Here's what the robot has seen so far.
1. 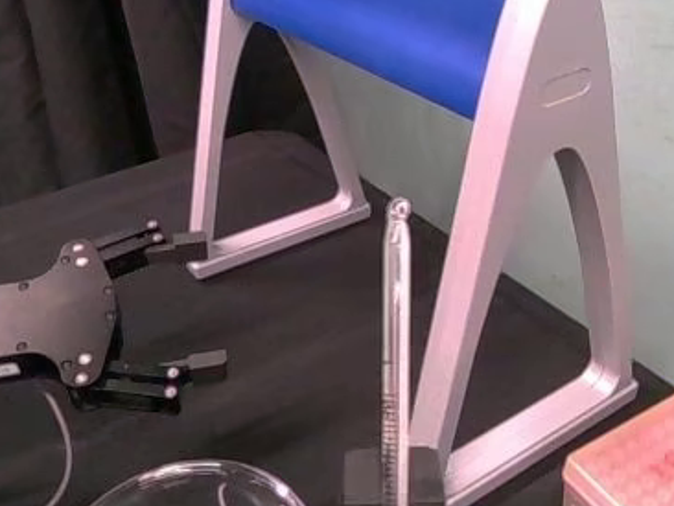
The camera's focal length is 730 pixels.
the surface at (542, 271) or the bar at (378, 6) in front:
bar at (378, 6)
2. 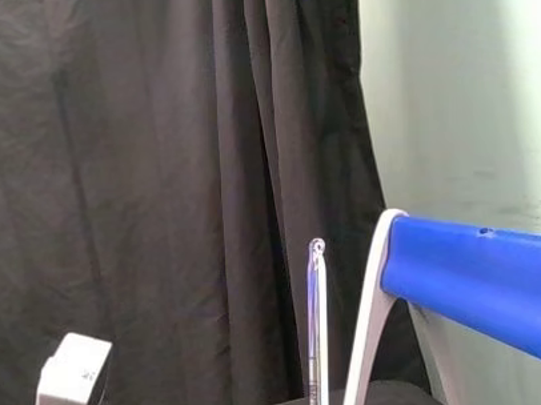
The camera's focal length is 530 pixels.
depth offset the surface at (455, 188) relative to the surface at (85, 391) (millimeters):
804
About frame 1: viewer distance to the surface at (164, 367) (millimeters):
356
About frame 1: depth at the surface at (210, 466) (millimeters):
278
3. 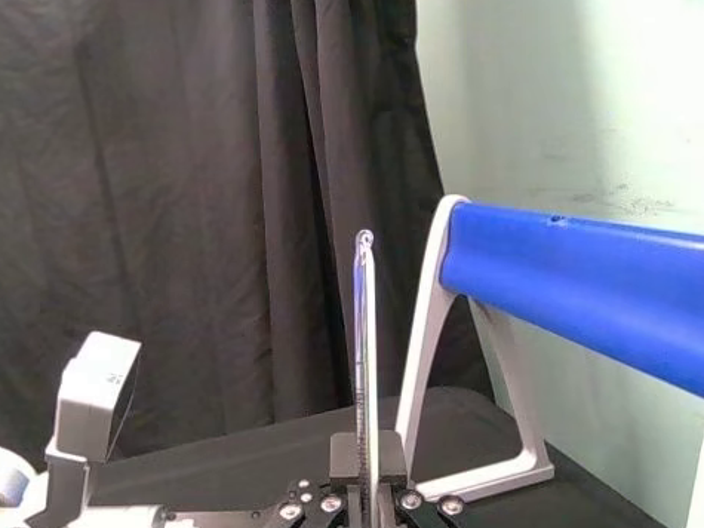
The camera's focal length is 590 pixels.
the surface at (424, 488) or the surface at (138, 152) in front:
surface at (424, 488)
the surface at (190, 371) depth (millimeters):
1204
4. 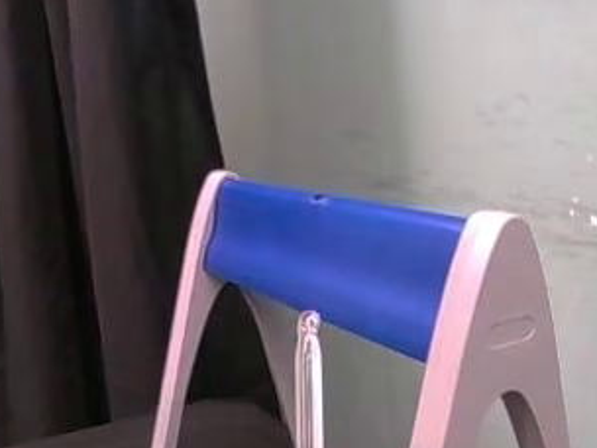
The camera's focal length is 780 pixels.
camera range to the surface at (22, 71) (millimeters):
1033
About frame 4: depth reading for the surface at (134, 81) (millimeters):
999
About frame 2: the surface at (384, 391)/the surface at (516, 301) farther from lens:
surface at (384, 391)
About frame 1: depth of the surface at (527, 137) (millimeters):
287
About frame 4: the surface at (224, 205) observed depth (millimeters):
556
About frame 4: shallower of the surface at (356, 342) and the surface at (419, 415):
surface at (419, 415)
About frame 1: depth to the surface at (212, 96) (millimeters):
514
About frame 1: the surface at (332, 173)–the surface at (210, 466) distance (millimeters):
463
